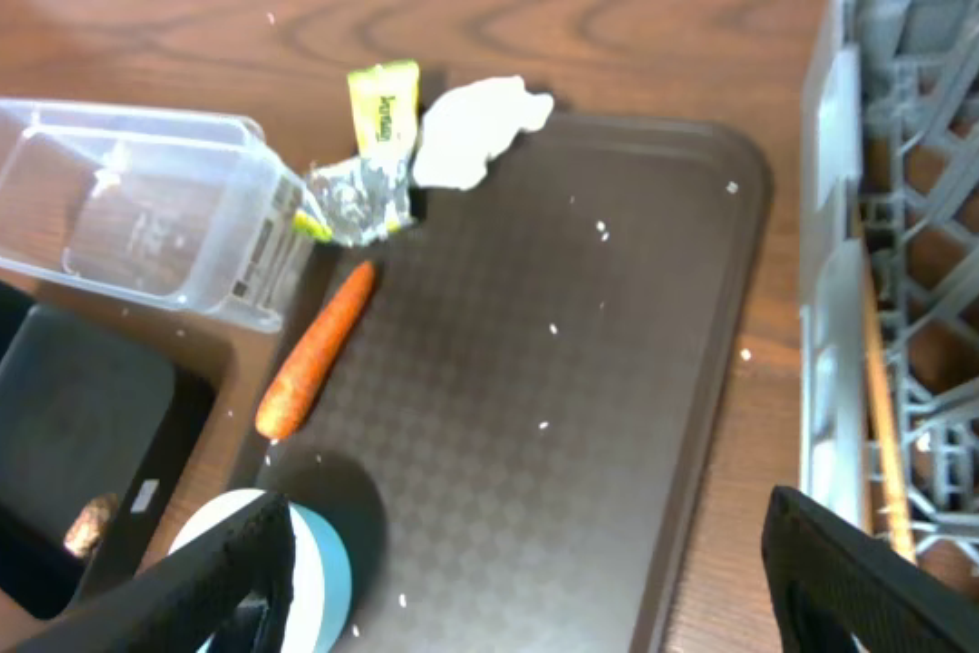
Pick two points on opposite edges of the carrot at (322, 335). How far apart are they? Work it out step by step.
True size ≈ 13.2 cm
Edges: (269, 436), (361, 263)
Size in the image = √((361 - 269)² + (436 - 263)²) = 196 px
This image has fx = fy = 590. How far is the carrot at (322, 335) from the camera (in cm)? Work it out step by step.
Distance from the camera = focal length · true size / size in the image = 590 · 13.2 / 196 = 39.7 cm
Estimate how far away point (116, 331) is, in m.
0.497
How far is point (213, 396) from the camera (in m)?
0.442
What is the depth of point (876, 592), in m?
0.064
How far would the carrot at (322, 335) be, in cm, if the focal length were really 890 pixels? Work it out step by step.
Distance from the camera = focal length · true size / size in the image = 890 · 13.2 / 196 = 59.9 cm
